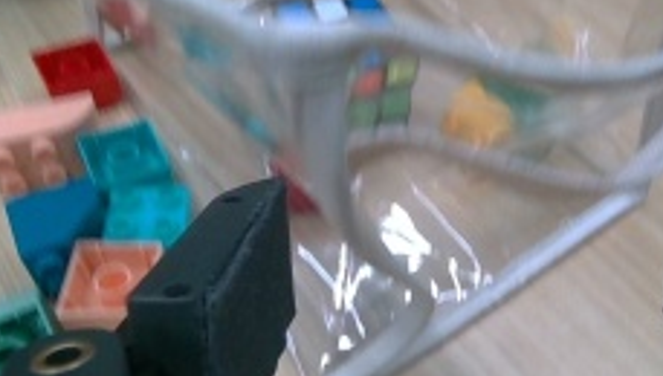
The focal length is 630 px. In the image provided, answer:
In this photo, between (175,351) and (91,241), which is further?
(91,241)

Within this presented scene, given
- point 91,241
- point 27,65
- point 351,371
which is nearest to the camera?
point 351,371

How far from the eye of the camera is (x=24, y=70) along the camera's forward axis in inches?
14.11

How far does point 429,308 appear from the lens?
0.735ft

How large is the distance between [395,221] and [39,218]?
14.7cm

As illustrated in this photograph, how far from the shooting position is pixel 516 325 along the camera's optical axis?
26.8 centimetres

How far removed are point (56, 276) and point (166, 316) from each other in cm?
20.6

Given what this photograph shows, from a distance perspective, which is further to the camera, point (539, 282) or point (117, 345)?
point (539, 282)

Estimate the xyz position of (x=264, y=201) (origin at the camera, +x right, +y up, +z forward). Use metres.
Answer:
(-0.009, -0.002, 0.092)

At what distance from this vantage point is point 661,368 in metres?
0.255

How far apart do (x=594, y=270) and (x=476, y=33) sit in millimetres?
182

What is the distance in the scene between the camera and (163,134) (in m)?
0.332

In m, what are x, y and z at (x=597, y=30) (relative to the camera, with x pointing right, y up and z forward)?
(0.179, 0.107, 0.401)

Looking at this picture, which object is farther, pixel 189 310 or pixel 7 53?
pixel 7 53

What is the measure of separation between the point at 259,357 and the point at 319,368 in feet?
0.588

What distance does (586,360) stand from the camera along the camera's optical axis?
0.847ft

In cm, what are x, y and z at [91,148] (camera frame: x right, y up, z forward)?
(-10.5, 1.8, 29.9)

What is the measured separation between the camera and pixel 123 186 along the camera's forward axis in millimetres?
284

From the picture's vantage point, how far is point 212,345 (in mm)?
69

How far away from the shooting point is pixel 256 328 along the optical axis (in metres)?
0.082

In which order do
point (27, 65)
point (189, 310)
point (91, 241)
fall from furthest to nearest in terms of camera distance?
1. point (27, 65)
2. point (91, 241)
3. point (189, 310)

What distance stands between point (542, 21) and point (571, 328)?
228 mm
